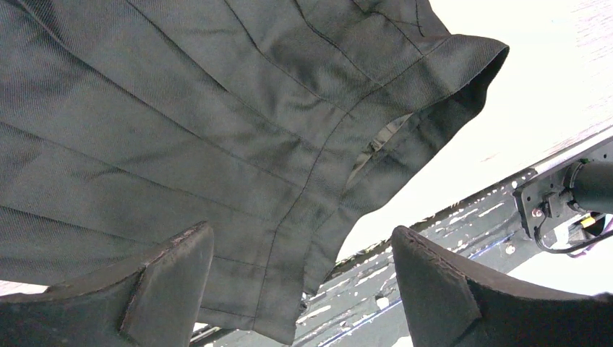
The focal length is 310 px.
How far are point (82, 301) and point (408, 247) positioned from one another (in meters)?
0.098

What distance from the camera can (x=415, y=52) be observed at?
20.8cm

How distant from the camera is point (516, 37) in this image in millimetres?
347

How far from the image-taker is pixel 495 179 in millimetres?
366

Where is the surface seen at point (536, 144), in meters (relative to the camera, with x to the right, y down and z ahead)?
(0.282, -0.039, 0.379)

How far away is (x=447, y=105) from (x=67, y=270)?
313 mm

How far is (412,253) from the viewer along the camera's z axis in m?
0.110

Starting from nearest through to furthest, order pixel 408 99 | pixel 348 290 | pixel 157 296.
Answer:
pixel 157 296, pixel 408 99, pixel 348 290

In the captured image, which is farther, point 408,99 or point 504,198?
point 504,198

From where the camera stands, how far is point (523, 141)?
0.372 meters

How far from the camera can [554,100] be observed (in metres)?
0.378

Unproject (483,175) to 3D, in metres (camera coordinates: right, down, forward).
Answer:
(0.206, 0.000, 0.360)

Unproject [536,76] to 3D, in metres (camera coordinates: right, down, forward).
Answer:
(0.271, -0.117, 0.364)

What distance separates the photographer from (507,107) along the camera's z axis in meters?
0.357

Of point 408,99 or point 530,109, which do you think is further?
point 530,109

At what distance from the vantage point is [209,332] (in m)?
0.282

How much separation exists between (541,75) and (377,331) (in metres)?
0.353

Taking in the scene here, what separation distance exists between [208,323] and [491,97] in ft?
1.216

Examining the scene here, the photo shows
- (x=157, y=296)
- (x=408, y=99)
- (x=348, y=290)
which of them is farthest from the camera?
(x=348, y=290)

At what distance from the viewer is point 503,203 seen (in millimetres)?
364

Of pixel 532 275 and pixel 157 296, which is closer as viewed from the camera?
pixel 157 296

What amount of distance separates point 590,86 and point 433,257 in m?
0.459

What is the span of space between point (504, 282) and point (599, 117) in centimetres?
48.8
